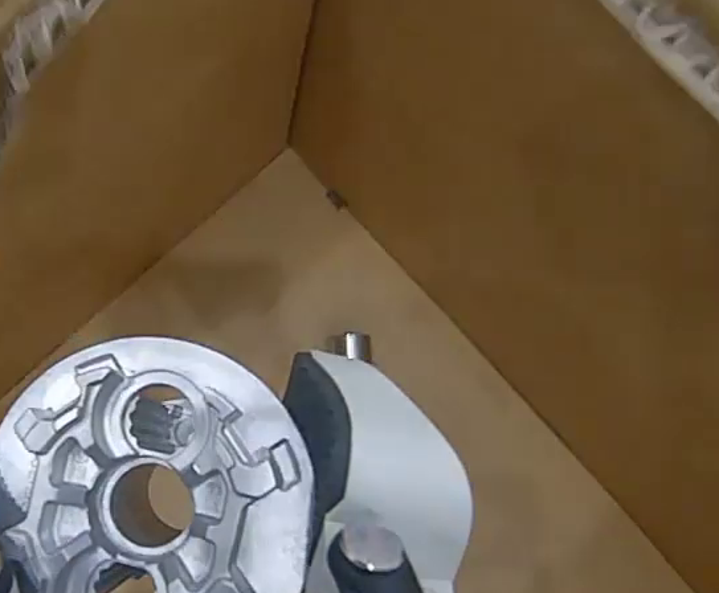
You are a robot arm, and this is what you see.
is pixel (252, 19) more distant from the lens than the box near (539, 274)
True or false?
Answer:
False
